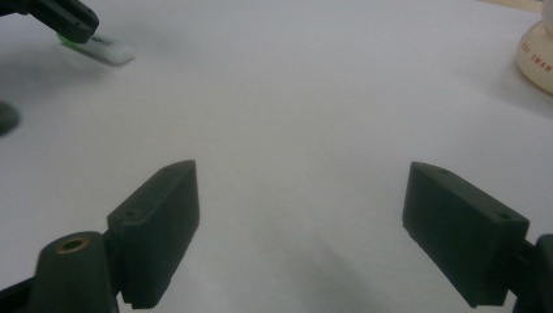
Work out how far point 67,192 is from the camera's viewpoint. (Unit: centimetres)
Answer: The depth is 18.3 cm.
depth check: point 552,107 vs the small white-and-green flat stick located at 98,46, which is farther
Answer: Probably the small white-and-green flat stick located at 98,46.
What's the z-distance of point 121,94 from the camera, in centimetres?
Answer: 25.2 cm from the camera.
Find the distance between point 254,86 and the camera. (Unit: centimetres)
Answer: The camera is 24.5 cm from point 254,86.
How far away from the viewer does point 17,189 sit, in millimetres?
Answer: Maybe 187 mm.
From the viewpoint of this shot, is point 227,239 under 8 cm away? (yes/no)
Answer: no
